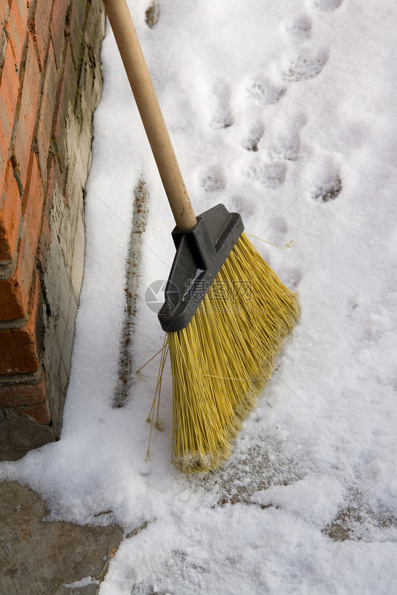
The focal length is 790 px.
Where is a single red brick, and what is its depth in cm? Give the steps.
Pixel: (27, 112)
Endpoints: (22, 185), (30, 35)
Size in pixels = √((30 - 22)² + (185 - 35)²) = 150 px
Actual size ≈ 17.2 cm
Distance from the camera = focal length · actual size / size in pixels = 790 · 17.2 / 150 = 90.6 cm
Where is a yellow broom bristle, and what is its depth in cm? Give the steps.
Pixel: (226, 357)
Endpoints: (185, 471), (260, 255)
Size in pixels = √((260 - 185)² + (471 - 255)²) = 229 px
Actual size ≈ 28.6 cm
Distance from the camera = focal length · actual size / size in pixels = 790 · 28.6 / 229 = 98.7 cm
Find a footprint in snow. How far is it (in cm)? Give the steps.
Pixel: (220, 107)
Endpoints: (219, 129), (220, 82)
Size in pixels = √((220 - 219)² + (129 - 82)²) = 47 px
Actual size ≈ 7.5 cm
Distance from the camera = focal length · actual size / size in pixels = 790 · 7.5 / 47 = 126.1 cm
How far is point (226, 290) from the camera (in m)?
1.000
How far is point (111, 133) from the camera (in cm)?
124.2
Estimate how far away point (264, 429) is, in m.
0.989
